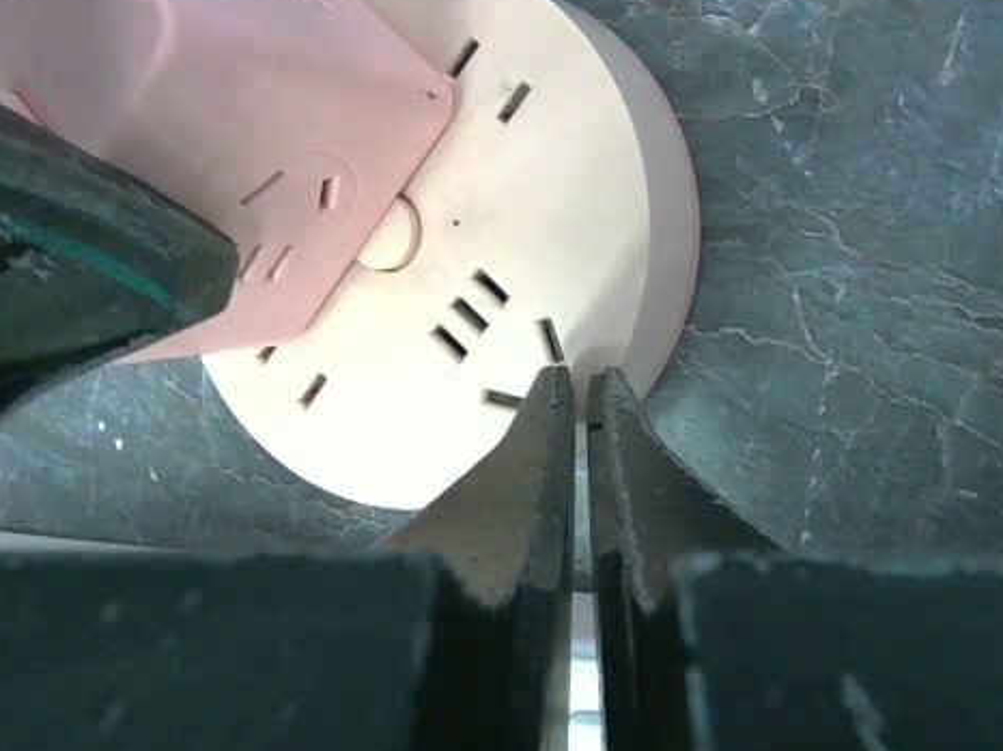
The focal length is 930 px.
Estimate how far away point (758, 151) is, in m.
0.17
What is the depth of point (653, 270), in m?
0.15
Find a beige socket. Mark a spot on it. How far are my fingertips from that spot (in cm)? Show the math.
Where the fingertips would meet: at (583, 385), depth ≈ 15.0 cm
Beige socket: at (543, 276), depth ≈ 15.0 cm
Ahead = object depth - fingertip depth = 15.0 - 15.0 = 0.0 cm
Right of the fingertips ≈ -0.6 cm
Down from the fingertips ≈ -1.7 cm
Distance = sqrt(ahead^2 + right^2 + down^2) = sqrt(0.0^2 + (-0.6)^2 + (-1.7)^2) = 1.8 cm
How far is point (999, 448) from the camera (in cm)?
15.5
